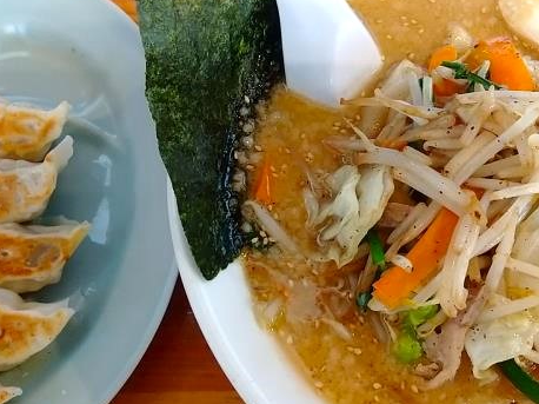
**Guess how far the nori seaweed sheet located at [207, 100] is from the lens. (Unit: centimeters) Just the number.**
38.5

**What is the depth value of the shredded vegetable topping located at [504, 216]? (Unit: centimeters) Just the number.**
36.1

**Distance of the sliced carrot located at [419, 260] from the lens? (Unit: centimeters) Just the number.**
36.7

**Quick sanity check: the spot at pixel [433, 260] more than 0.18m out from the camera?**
yep

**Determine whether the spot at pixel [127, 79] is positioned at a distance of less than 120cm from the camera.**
yep

